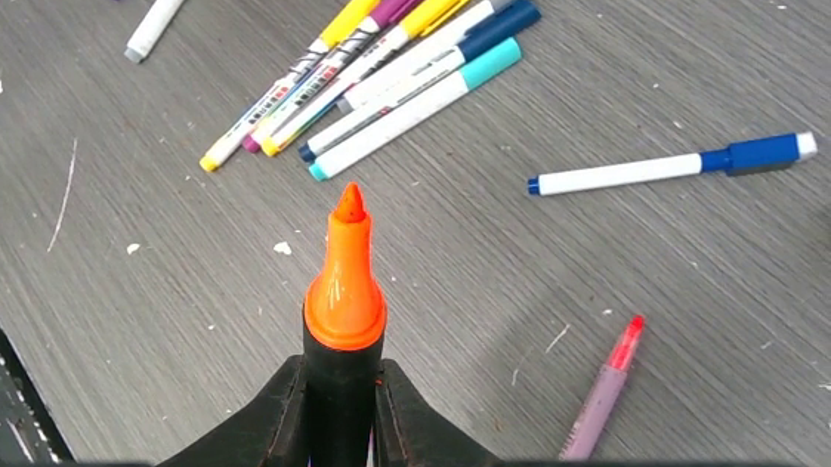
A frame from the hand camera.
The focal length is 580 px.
lens-to-blue cap located at (x=503, y=24) distance (mm): 286
remaining end effector advance to the lilac pen located at (x=596, y=411) (mm): 43
the orange cap located at (x=346, y=308) fingertip range (mm): 43
